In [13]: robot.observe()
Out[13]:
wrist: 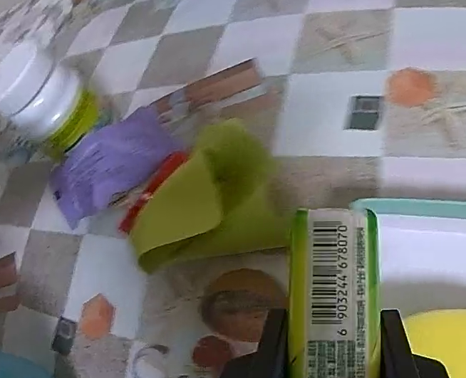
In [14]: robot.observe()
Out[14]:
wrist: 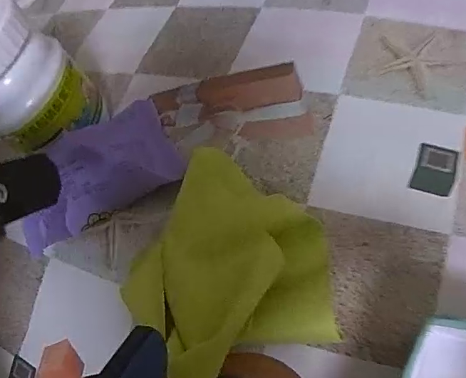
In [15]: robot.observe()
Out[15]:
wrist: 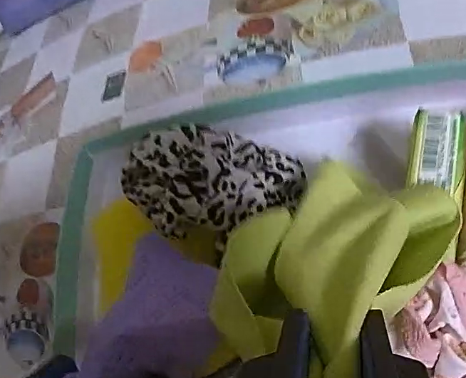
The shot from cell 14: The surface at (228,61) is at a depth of 25 cm.
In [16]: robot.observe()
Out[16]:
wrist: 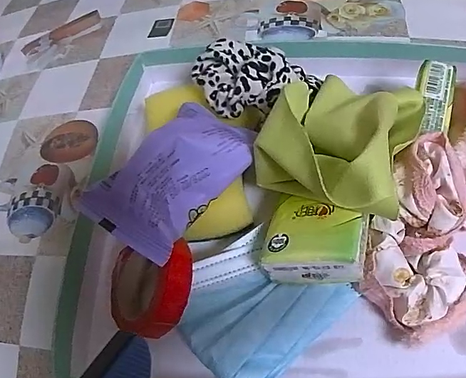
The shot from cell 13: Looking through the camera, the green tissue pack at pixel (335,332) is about 9 cm away.
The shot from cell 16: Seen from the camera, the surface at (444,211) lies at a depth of 19 cm.
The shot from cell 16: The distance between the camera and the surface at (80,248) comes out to 26 cm.
